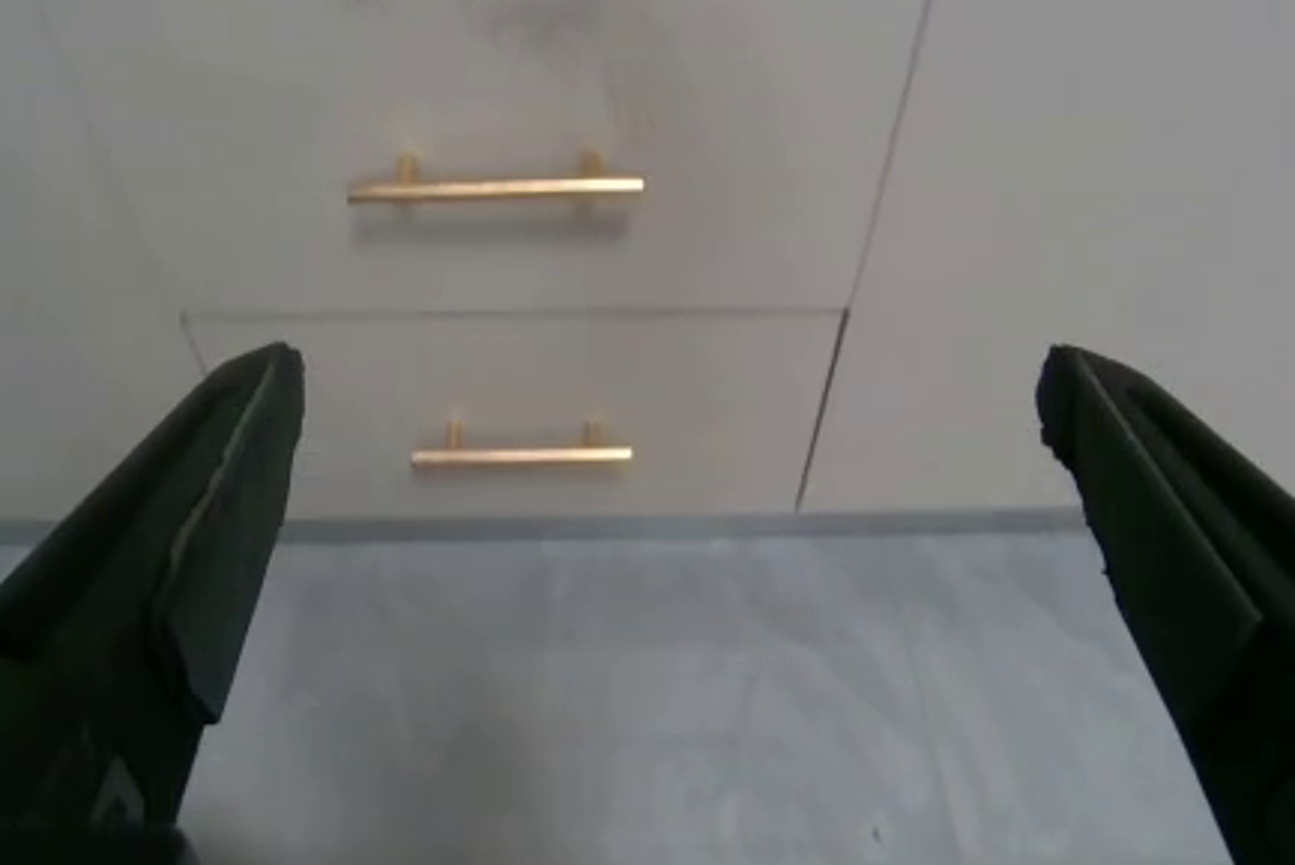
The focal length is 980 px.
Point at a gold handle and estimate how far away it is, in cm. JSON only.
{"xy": [593, 453], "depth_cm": 61.5}
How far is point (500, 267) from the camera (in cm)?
52.0
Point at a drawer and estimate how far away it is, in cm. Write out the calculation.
Pixel: (282, 61)
Endpoints: (97, 128), (889, 128)
Size in the image = 889 - 97 = 792 px
True size ~ 37.2 cm
Depth = focal length * true size / size in the image = 980 * 37.2 / 792 = 46.0 cm
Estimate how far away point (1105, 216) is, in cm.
50.9
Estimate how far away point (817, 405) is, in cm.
61.4
